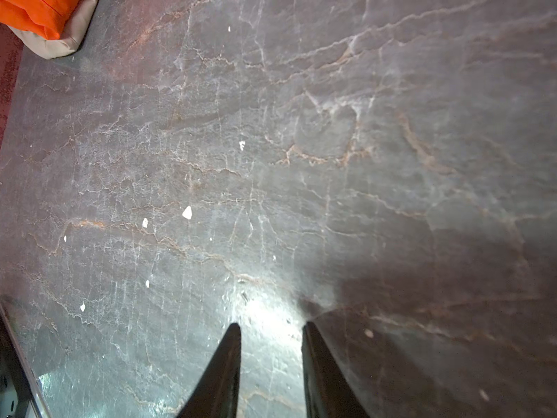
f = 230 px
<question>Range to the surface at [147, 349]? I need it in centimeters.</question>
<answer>Roughly 16.8 centimeters.</answer>
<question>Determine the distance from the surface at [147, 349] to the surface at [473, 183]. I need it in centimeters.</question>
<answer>21.3 centimeters or so.</answer>
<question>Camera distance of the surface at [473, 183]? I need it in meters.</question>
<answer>The camera is 0.091 meters from the surface at [473, 183].</answer>
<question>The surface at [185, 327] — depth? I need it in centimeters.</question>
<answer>Roughly 15.3 centimeters from the viewpoint.</answer>
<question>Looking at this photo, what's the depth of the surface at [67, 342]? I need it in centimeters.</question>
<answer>Around 22.5 centimeters.</answer>
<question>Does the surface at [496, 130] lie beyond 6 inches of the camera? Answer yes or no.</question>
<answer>no</answer>
